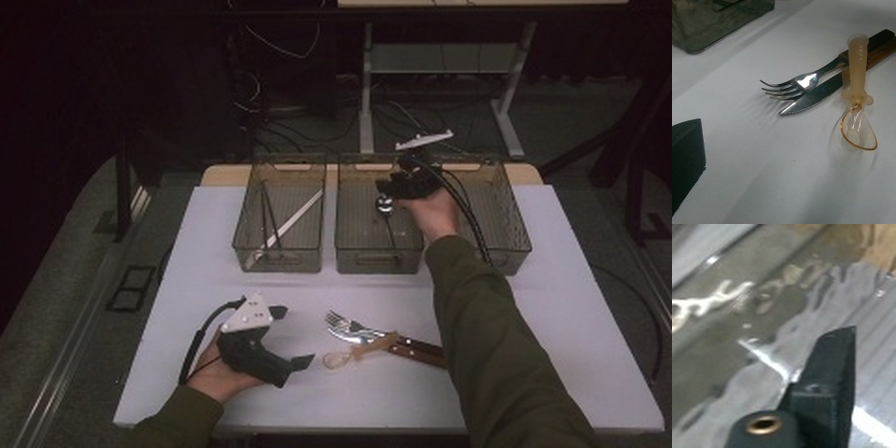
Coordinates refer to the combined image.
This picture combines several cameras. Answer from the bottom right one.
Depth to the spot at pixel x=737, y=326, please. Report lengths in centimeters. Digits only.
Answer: 18.5
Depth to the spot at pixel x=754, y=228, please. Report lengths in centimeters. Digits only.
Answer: 19.8
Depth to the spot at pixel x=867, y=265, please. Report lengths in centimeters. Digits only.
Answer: 23.8
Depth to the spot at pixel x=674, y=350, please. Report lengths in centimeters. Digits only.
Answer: 17.1
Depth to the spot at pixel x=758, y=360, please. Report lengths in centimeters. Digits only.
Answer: 21.0
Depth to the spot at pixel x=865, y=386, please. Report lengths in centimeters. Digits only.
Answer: 21.8
